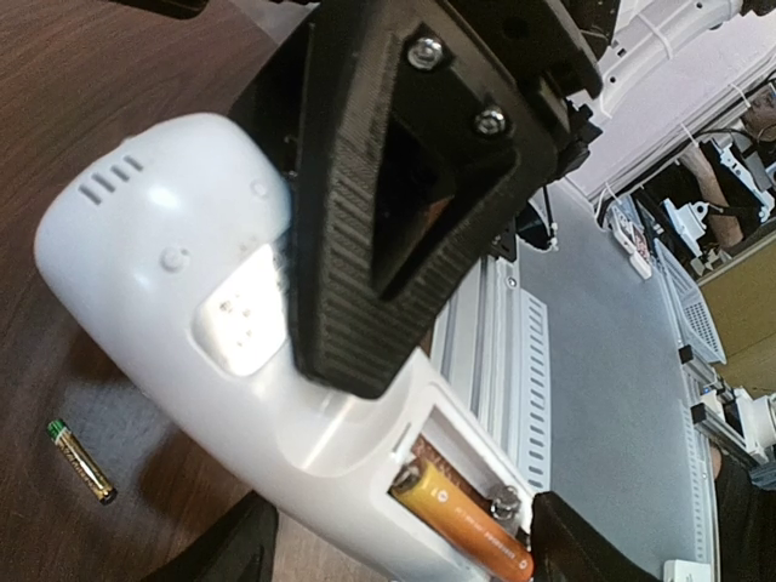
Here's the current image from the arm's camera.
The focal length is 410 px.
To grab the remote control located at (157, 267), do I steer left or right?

left

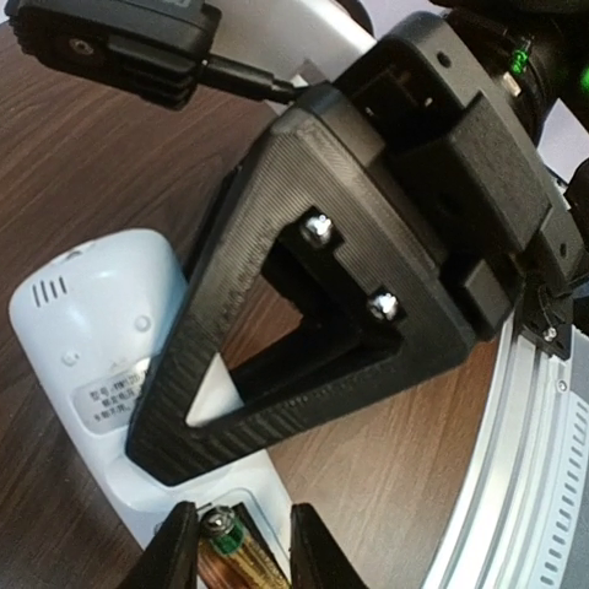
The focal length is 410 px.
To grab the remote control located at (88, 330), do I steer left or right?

left

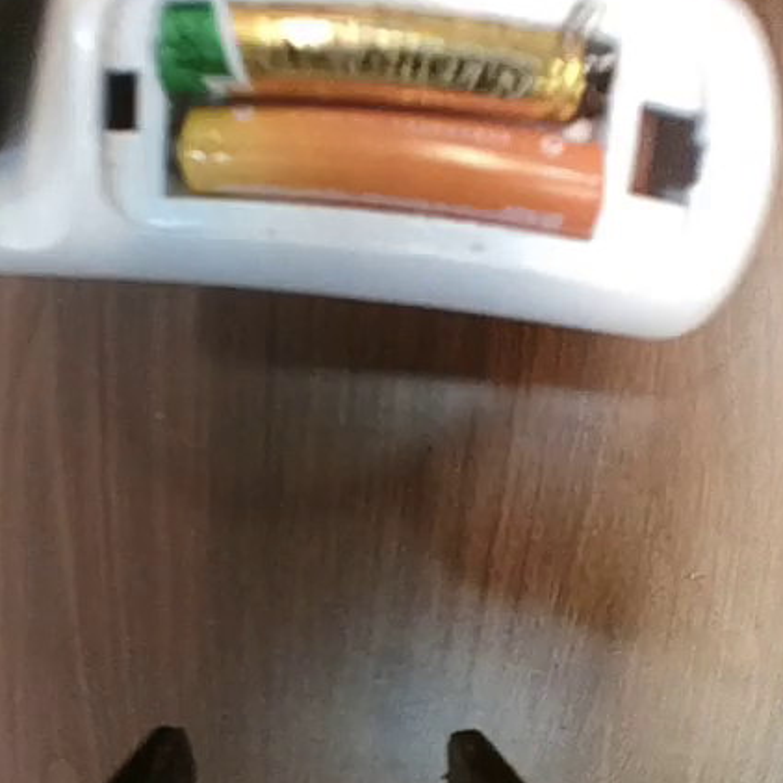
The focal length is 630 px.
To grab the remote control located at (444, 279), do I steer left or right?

right

